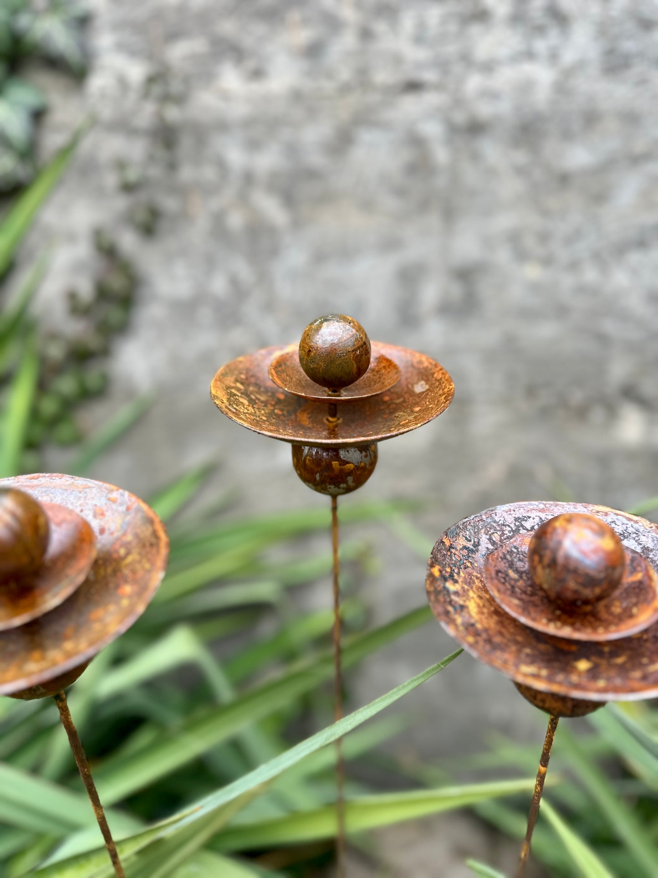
Of the inner small dish @ x=313, y=391 and the metal sphere finial @ x=576, y=559, the shallower in depth is the metal sphere finial.
Of the rusty metal garden stake @ x=334, y=424 and the surface at x=39, y=640, the shallower in depth is the surface at x=39, y=640.
The surface at x=109, y=540 has a depth from the camera of 26.0 cm.
The straight-line distance between the surface at x=39, y=640 and the rusty metal garden stake @ x=334, y=424 is 13.9 cm.
